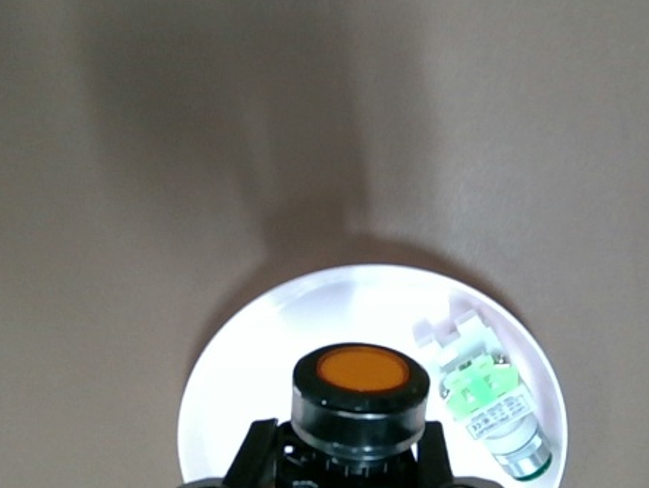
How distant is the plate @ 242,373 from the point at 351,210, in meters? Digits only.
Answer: 0.094
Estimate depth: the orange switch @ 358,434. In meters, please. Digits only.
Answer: 0.129
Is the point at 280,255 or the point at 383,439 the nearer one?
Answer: point at 383,439
